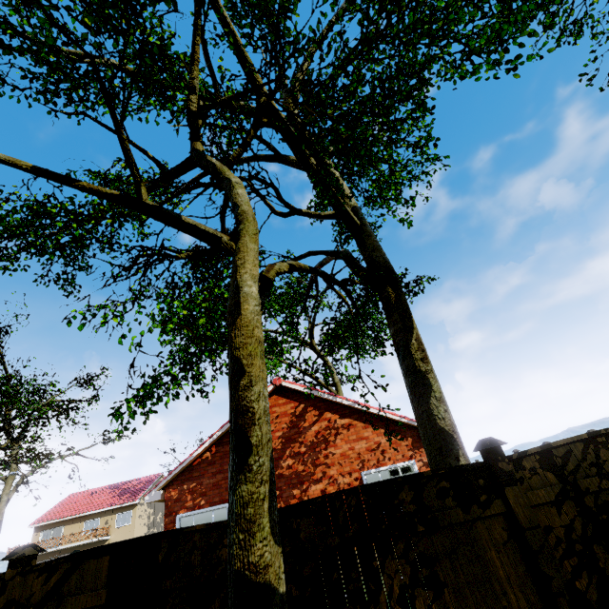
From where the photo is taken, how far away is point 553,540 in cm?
330

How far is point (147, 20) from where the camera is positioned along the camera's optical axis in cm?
785

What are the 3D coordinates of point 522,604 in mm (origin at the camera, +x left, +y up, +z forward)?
(-2210, -3039, 3082)

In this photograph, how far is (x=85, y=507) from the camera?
38.0 metres

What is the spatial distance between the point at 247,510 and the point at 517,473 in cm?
328

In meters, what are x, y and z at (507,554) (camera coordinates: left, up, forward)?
(-2.20, -2.70, 3.29)

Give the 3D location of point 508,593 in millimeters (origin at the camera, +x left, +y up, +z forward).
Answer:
(-2103, -2975, 3137)

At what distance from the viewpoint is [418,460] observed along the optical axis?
36.6ft

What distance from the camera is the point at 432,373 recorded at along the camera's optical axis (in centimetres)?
754

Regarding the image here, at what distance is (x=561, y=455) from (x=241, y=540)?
3.85 meters

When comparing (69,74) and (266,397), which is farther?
(69,74)

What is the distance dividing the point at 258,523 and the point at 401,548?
2101 millimetres

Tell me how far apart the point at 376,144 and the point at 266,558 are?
53.2 feet

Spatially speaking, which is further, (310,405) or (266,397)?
(310,405)

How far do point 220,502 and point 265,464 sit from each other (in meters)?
11.0

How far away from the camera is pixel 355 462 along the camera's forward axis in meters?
11.4

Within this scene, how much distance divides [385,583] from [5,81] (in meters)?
11.1

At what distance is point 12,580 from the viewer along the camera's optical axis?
12.2 ft

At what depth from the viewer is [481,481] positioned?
3.65 meters

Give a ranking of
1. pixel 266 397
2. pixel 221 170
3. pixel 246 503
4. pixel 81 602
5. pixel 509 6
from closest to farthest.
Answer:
pixel 246 503 → pixel 266 397 → pixel 81 602 → pixel 221 170 → pixel 509 6

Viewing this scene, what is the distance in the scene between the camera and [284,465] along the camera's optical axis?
11664 millimetres

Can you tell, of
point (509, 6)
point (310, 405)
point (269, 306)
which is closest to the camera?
point (509, 6)

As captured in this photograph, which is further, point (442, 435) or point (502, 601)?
point (442, 435)
